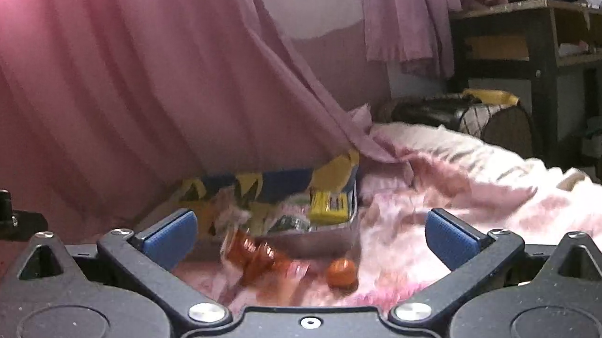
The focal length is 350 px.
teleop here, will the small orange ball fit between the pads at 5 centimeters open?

Yes

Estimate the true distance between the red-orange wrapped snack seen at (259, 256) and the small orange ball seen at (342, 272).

9.5 centimeters

